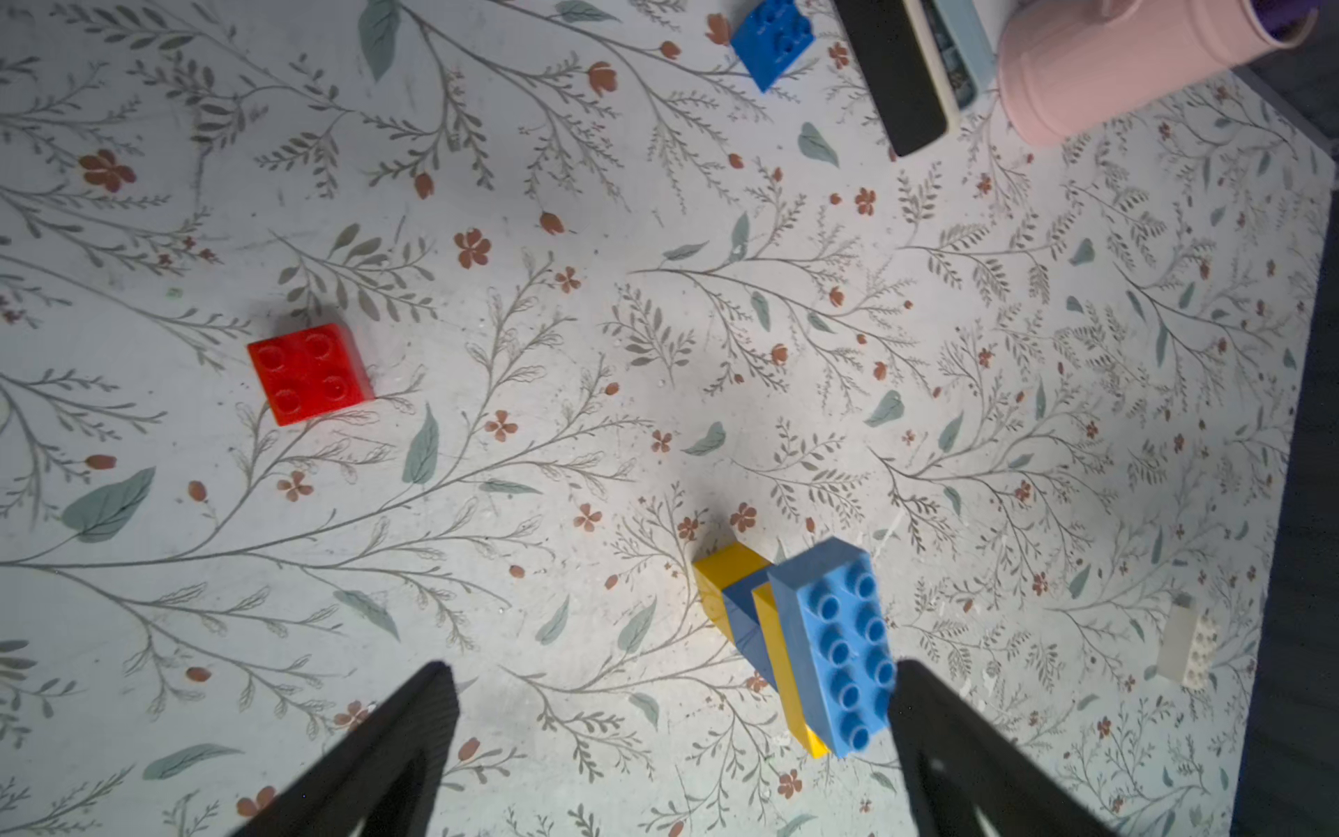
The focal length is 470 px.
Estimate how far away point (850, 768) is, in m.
0.317
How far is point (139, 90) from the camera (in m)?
0.179
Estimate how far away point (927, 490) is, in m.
0.328
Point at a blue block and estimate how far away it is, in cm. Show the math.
Location: (825, 588)
Opposite edges: (790, 659), (887, 635)
Apparent size = √((887 - 790)² + (659 - 635)²) = 100 px
Real size ≈ 3.5 cm
Distance from the camera = focal length × real size / apparent size = 470 × 3.5 / 100 = 16.4 cm
